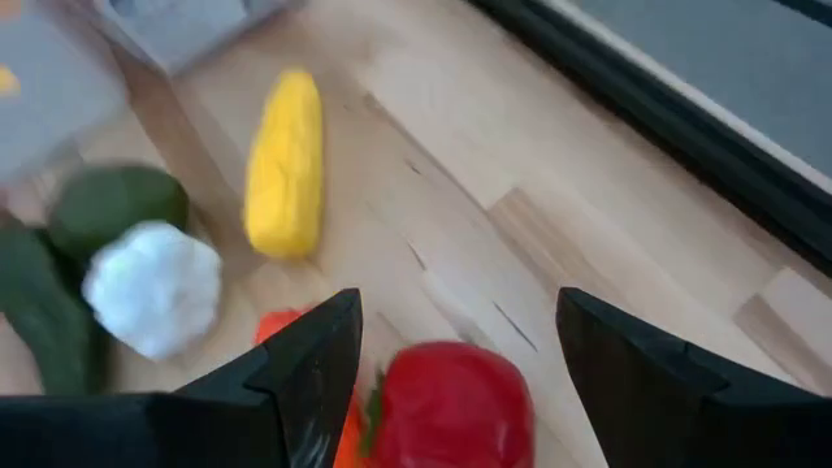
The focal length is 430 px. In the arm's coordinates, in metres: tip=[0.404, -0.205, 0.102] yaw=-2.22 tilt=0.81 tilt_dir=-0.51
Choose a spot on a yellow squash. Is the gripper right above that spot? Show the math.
Yellow squash: at (284, 187)
Going straight down, the gripper lands at: (468, 347)
Error right in the image ≈ -0.089 m
Error up in the image ≈ 0.082 m
Image right, in the arm's axes = (cos(yaw), sin(yaw)) = (cos(-2.22), sin(-2.22)) = (-0.605, -0.797)
Image up, in the arm's axes = (-sin(yaw), cos(yaw)) = (0.797, -0.605)
Move = error right × image right + error up × image up = -0.089 × (-0.605, -0.797) + 0.082 × (0.797, -0.605) = (0.119, 0.021) m
Goal = tip + move = (0.404, -0.205) + (0.119, 0.021) = (0.523, -0.184) m
Distance to move = √(0.119² + 0.021²) = 0.121 m
Lined up (within 0.02 m)? 0.121 ≥ 0.02, so no
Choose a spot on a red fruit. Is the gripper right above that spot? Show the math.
Red fruit: at (458, 414)
Going straight down, the gripper lands at: (468, 347)
Error right in the image ≈ -0.004 m
Error up in the image ≈ -0.023 m
Image right, in the arm's axes = (cos(yaw), sin(yaw)) = (cos(-2.22), sin(-2.22)) = (-0.605, -0.797)
Image up, in the arm's axes = (-sin(yaw), cos(yaw)) = (0.797, -0.605)
Move = error right × image right + error up × image up = -0.004 × (-0.605, -0.797) + (-0.023) × (0.797, -0.605) = (-0.016, 0.017) m
Goal = tip + move = (0.404, -0.205) + (-0.016, 0.017) = (0.388, -0.188) m
Distance to move = √((-0.016)² + 0.017²) = 0.023 m
Lined up (within 0.02 m)? 0.023 ≥ 0.02, so no
